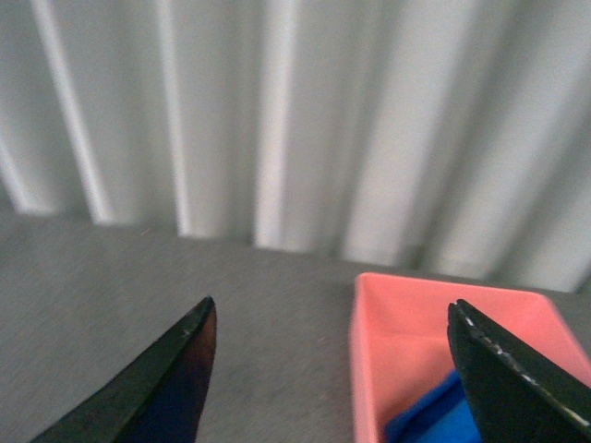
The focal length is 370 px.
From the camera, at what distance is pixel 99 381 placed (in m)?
0.445

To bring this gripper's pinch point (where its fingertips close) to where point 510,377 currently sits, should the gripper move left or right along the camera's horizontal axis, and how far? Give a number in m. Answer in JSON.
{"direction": "right", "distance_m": 0.035}

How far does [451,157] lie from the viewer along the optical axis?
0.539 m

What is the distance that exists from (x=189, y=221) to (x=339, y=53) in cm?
35.2

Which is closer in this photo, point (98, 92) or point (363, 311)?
point (363, 311)

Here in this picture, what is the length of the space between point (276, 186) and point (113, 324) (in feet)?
1.013

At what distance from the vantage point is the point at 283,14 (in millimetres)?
437

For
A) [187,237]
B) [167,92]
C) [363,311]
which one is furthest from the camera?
[187,237]

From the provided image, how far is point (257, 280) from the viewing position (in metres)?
0.617

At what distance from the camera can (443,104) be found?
1.637ft

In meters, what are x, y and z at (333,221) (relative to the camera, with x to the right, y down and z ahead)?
(0.064, -0.007, 0.619)

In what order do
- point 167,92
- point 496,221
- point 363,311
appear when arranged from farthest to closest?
point 496,221, point 167,92, point 363,311

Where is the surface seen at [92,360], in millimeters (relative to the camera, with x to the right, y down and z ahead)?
(-261, 173, 468)

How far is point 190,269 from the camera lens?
0.625 metres

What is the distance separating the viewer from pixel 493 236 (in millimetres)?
607

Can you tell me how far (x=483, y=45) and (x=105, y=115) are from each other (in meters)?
0.522

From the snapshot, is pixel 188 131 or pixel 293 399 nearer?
pixel 293 399

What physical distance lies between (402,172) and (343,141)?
98mm

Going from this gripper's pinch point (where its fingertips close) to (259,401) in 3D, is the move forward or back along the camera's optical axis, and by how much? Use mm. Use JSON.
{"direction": "forward", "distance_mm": 338}

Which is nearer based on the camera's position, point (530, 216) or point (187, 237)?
point (530, 216)

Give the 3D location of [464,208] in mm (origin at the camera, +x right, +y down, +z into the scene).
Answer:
(257, -27, 557)

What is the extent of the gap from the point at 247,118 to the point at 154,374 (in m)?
0.484

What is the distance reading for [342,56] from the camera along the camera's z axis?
0.470m

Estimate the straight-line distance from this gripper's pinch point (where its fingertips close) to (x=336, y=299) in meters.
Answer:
0.505

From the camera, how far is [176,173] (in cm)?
57.1

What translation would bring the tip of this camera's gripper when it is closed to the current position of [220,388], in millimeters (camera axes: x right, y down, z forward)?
(-101, 177, 349)

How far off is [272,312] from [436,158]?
338 millimetres
